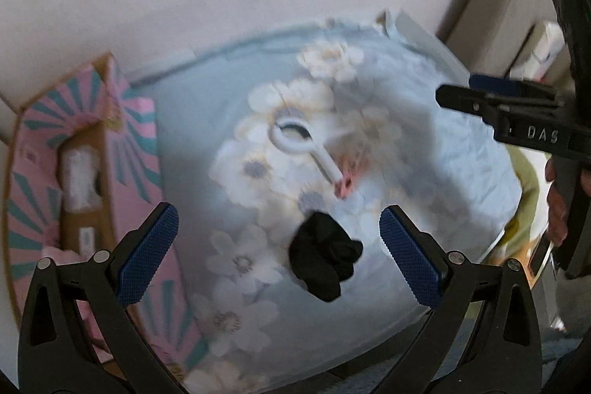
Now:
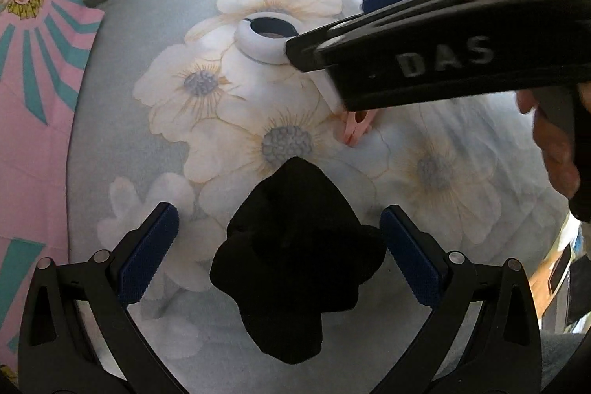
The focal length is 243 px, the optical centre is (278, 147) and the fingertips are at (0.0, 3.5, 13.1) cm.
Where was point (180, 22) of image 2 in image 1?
[225, 118]
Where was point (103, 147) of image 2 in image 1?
[198, 213]
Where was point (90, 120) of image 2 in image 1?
[180, 195]
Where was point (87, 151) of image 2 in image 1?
[186, 216]
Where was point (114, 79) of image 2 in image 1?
[188, 164]
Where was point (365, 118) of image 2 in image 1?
[350, 182]
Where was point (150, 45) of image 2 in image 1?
[209, 139]
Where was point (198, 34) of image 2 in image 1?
[243, 131]
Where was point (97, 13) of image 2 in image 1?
[149, 103]
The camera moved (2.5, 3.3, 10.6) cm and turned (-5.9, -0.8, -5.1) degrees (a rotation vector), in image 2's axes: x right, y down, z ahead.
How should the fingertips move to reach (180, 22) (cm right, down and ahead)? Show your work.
Same point in image 1: (225, 118)
Lens distortion: too large to triangulate
Estimated depth: about 15.8 cm
Right of the camera: about -7.6 cm
Down from the camera: about -9.6 cm
From the fingertips = (right, down, depth) - fingertips = (-7.6, -9.6, 15.8) - (0.0, 3.5, 13.1) = (-7.6, -13.1, 2.7) cm
Is that point where the fingertips would close? no
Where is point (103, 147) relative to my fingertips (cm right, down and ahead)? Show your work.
Same point in image 1: (198, 213)
Lens distortion: too large to triangulate
Estimated depth: about 11.4 cm
Right of the camera: about -10.1 cm
Down from the camera: about 0.0 cm
From the fingertips = (right, down, depth) - fingertips = (-10.1, 0.0, 11.4) - (0.0, 3.5, 13.1) = (-10.1, -3.5, -1.7) cm
Is that point where the fingertips would close? no
